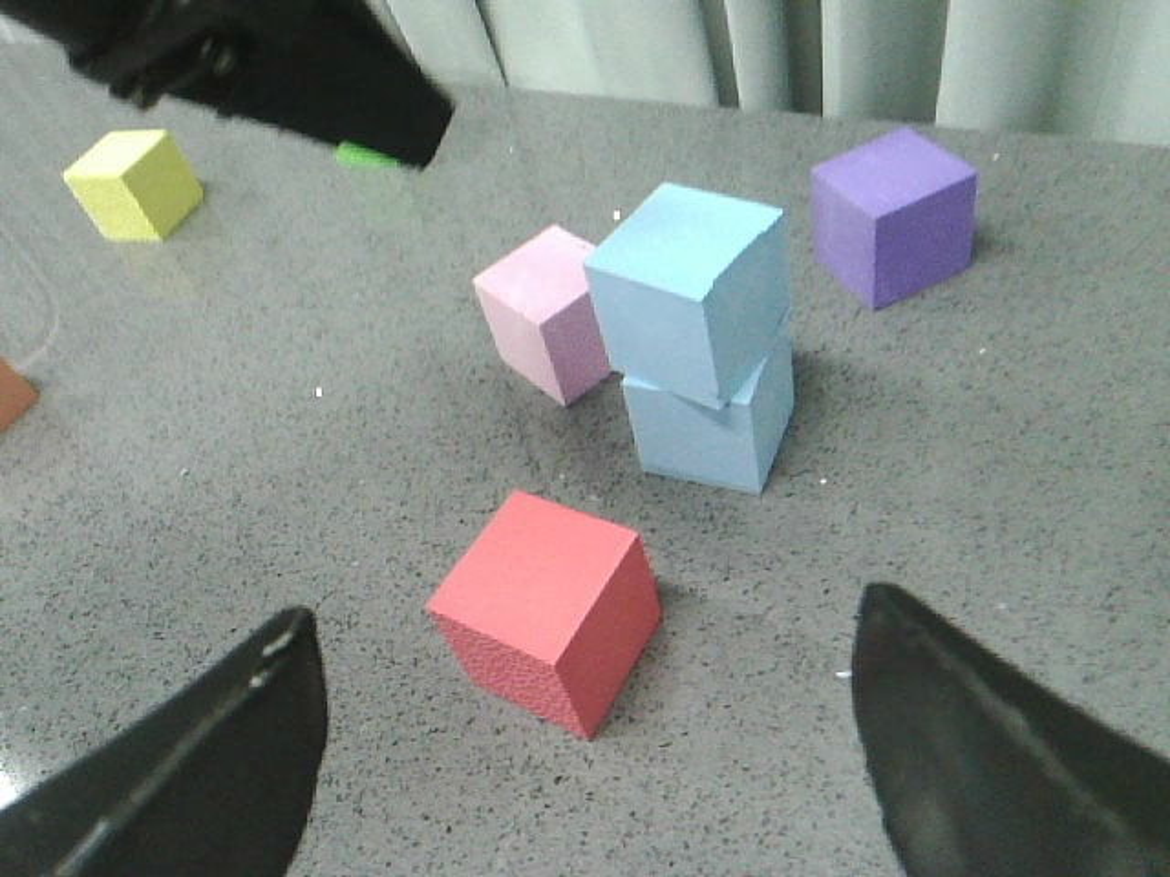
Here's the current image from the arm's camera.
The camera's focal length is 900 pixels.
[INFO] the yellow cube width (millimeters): 89
